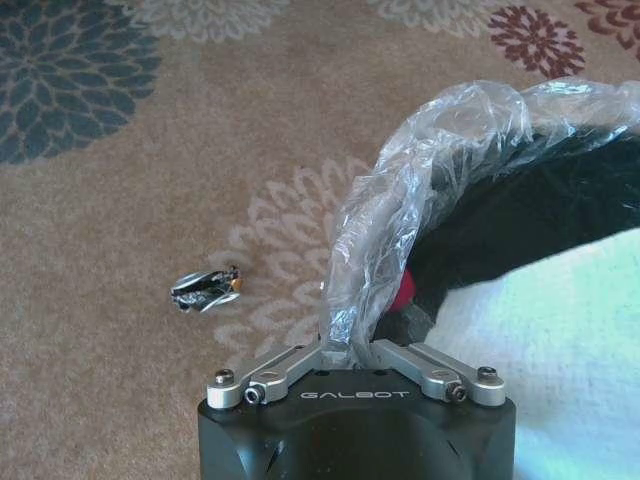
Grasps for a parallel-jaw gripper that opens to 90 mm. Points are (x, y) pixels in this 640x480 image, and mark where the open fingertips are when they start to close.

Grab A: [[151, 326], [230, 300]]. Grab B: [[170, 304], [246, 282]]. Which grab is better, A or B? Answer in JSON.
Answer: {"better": "B", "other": "finger_hits_object"}

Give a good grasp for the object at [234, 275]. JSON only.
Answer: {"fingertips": [[170, 303], [244, 275]]}

